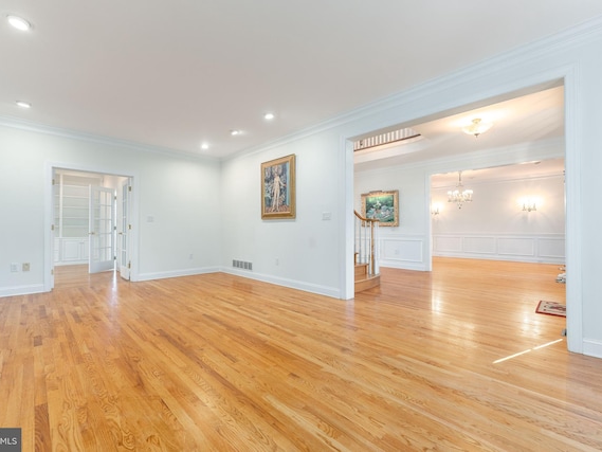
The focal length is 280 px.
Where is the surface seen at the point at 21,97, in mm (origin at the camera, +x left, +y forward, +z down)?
(3541, 3372, -1621)

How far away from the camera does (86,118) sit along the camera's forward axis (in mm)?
4036

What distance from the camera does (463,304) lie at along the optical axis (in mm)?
3954

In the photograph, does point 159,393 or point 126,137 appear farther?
point 126,137

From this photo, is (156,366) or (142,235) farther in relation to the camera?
(142,235)

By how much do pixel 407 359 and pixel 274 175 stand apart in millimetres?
3818

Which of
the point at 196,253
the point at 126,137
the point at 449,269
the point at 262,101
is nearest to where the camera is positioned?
the point at 262,101

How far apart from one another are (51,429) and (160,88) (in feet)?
10.7

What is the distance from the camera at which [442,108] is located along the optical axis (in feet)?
10.4

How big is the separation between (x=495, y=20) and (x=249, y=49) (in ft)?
6.69

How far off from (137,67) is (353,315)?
11.8 ft

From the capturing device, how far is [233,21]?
87.3 inches

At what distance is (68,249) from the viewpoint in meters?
7.77

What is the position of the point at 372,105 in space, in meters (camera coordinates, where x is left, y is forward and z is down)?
(-0.94, 3.75, -1.59)

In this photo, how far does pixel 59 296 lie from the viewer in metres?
4.07

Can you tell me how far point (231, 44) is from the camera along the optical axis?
249 centimetres

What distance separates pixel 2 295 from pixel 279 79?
5.03 meters

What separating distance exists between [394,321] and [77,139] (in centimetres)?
569

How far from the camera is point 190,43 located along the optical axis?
2457 millimetres

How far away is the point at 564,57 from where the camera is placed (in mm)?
2543

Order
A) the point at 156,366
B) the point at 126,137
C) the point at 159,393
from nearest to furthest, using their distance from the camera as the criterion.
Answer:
the point at 159,393 < the point at 156,366 < the point at 126,137

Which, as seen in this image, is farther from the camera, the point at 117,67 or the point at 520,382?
the point at 117,67

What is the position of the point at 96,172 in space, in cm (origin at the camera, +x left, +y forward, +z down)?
(369, 487, -97)
